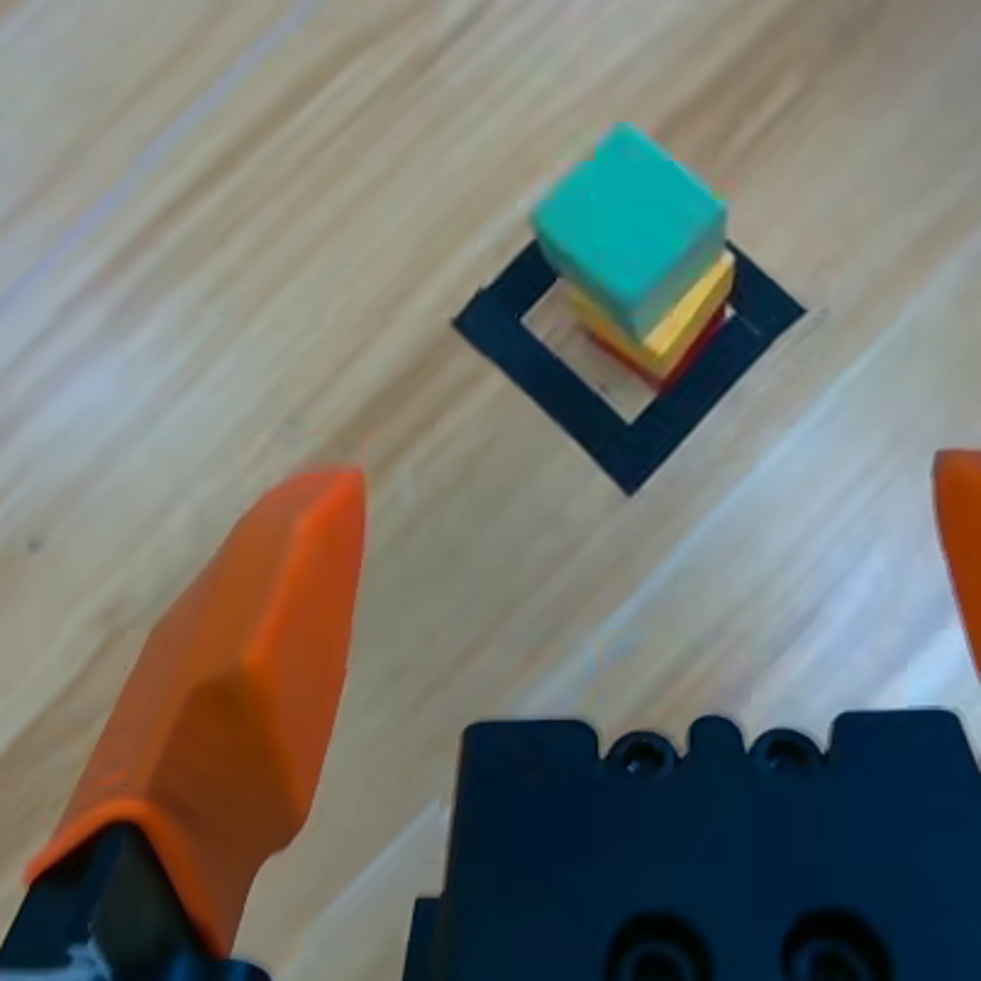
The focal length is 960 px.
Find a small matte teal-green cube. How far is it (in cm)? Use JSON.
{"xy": [630, 228], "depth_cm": 26.8}
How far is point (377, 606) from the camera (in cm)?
38.3
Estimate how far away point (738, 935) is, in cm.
6.3
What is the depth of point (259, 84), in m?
0.422
